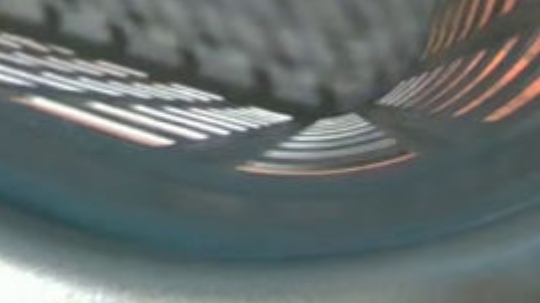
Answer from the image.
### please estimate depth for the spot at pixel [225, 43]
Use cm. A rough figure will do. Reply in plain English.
Looking through the camera, the spot at pixel [225, 43] is about 30 centimeters away.

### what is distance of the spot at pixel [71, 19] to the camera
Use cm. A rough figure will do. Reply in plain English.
The spot at pixel [71, 19] is at a depth of 31 centimeters.

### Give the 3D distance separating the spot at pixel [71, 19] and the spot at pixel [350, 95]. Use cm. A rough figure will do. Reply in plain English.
The spot at pixel [71, 19] and the spot at pixel [350, 95] are 14 centimeters apart.

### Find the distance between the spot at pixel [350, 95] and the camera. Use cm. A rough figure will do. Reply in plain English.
The spot at pixel [350, 95] appears at a camera distance of 29 centimeters.

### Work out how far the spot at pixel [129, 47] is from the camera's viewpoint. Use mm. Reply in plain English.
Seen from the camera, the spot at pixel [129, 47] lies at a depth of 304 millimeters.

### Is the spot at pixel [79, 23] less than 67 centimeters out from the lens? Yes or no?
Yes

